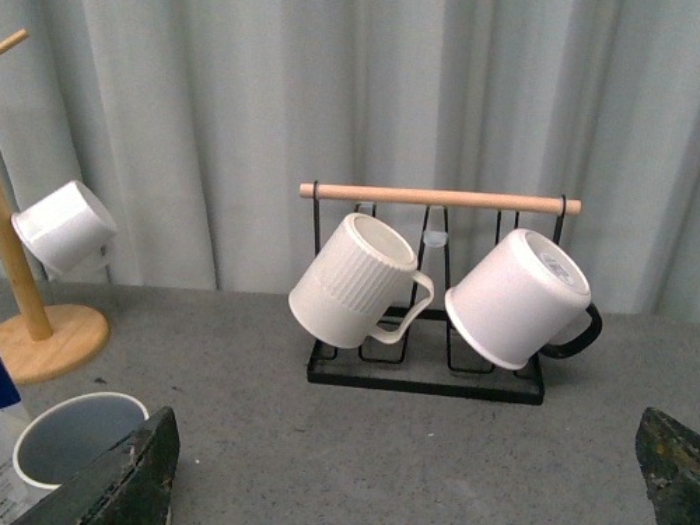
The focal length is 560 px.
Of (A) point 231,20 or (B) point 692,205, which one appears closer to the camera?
(A) point 231,20

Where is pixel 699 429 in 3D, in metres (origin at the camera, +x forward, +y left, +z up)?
(0.484, -0.312, -0.149)

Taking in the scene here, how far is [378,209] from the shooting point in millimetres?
552

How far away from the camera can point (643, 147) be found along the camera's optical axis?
586 millimetres

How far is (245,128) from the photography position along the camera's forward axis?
60.6 centimetres

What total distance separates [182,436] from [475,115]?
1.442 ft

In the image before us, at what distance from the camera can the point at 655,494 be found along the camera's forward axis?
91 mm

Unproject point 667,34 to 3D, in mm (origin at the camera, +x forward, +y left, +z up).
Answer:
(537, -301, 216)

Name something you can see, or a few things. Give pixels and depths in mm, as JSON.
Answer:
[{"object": "black rack", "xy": [429, 360], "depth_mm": 567}, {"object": "curtain", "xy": [321, 67], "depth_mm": 566}]

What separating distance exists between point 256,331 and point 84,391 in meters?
0.184

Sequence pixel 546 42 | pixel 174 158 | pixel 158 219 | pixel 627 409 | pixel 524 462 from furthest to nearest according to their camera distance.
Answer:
pixel 158 219
pixel 174 158
pixel 546 42
pixel 627 409
pixel 524 462

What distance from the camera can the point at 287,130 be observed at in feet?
1.947

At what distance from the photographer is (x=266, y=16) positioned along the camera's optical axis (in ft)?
1.776

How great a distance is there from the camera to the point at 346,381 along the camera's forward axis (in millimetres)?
535

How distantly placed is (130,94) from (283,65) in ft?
0.525

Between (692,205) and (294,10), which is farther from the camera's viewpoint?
(692,205)

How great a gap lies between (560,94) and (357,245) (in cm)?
27.2

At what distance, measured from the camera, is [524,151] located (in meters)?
0.599
